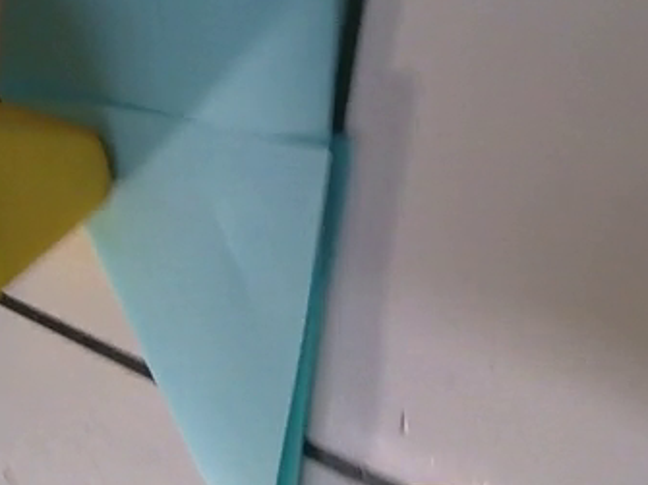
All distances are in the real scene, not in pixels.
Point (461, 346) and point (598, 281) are 25 millimetres apart.
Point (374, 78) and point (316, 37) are 14 millimetres apart.
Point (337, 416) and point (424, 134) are 56 millimetres apart.
